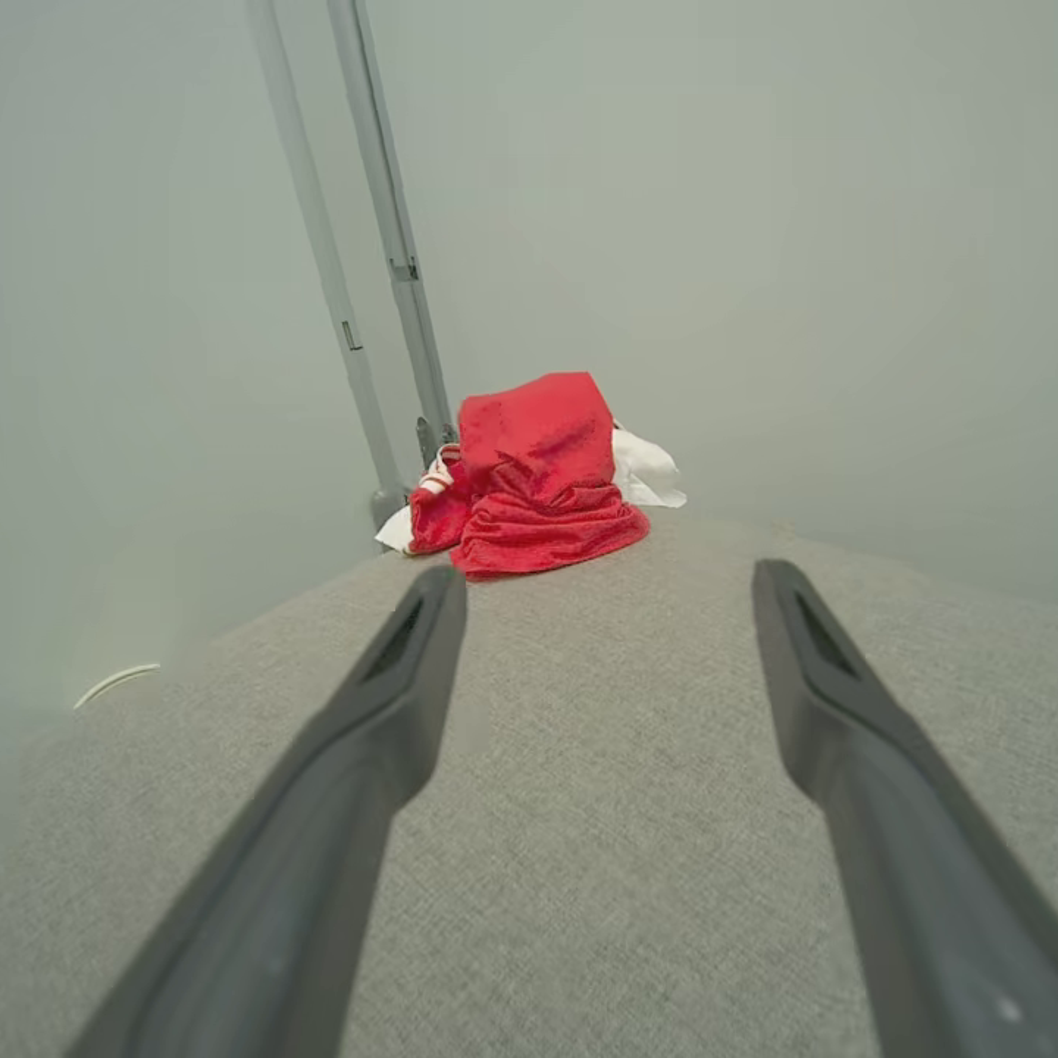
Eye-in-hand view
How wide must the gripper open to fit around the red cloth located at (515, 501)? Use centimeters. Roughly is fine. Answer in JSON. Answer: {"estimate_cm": 15}
